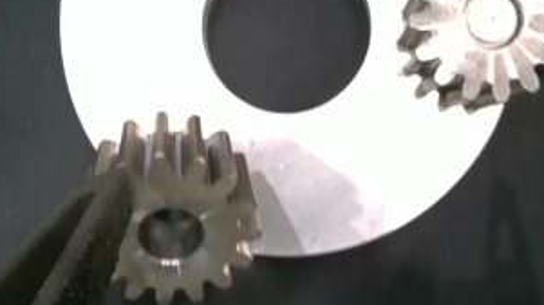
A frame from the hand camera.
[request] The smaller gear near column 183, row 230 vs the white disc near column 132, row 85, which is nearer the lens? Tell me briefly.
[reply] The smaller gear sits closer.
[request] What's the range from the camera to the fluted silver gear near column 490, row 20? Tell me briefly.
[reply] About 0.149 m from the camera.
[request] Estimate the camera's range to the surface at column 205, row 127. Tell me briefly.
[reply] Close to 0.184 m.
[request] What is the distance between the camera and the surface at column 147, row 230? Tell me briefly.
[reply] Roughly 0.144 m.
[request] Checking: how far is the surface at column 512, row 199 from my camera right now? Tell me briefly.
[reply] Depth: 0.181 m.
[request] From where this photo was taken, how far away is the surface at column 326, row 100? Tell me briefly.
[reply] Approximately 0.185 m.
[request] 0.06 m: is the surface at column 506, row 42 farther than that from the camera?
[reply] yes
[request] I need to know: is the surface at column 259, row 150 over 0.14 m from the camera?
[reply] yes
